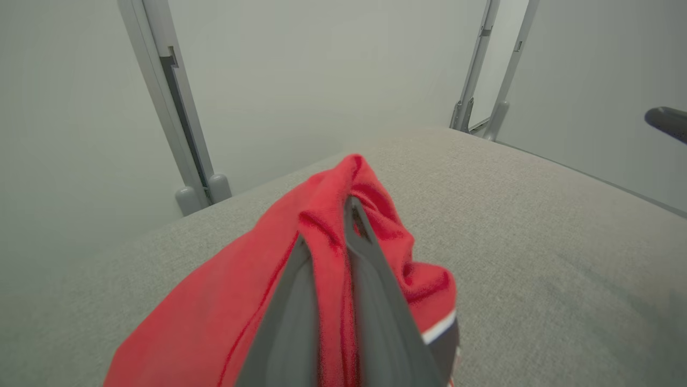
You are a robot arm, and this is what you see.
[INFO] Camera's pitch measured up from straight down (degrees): 51
